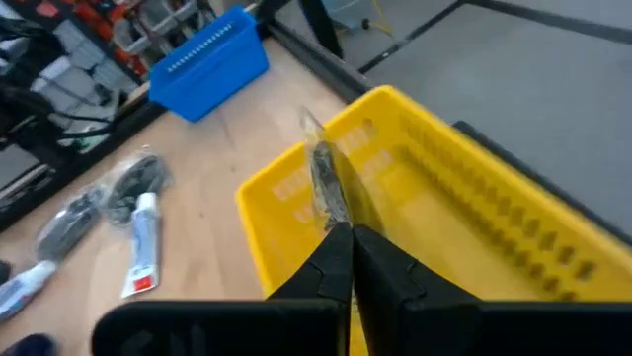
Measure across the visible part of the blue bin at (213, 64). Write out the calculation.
Actual size ≈ 13.8 cm
Opposite edges: (162, 103), (256, 33)
Apparent size = √((256 - 162)² + (103 - 33)²) = 117 px
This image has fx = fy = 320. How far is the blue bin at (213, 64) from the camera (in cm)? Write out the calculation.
Depth = focal length × actual size / apparent size = 320 × 13.8 / 117 = 37.7 cm
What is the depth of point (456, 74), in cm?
146.1
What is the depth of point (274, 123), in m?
0.33
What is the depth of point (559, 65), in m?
1.23
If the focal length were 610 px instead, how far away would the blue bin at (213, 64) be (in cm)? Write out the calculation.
Depth = focal length × actual size / apparent size = 610 × 13.8 / 117 = 71.9 cm
